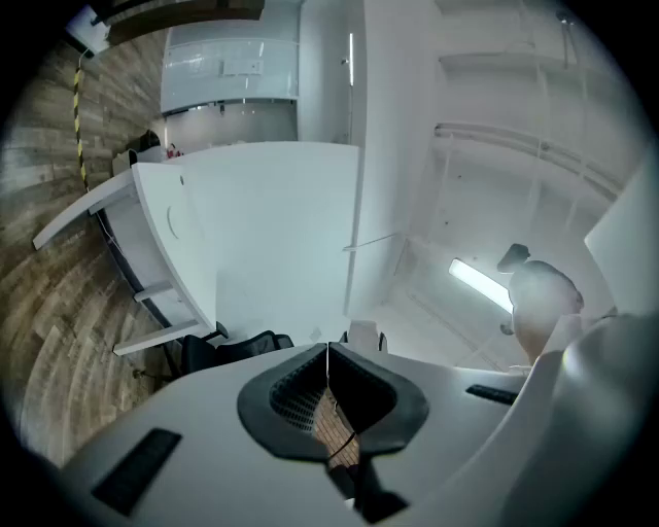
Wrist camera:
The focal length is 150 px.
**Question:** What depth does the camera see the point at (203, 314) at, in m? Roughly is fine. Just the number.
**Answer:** 0.6

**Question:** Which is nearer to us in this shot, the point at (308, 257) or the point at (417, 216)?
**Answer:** point at (308, 257)

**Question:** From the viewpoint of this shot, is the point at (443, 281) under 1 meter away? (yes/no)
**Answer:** No.

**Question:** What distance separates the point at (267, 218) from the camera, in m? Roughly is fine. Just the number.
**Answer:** 1.2

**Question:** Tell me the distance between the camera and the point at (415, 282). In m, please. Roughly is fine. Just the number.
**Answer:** 2.4

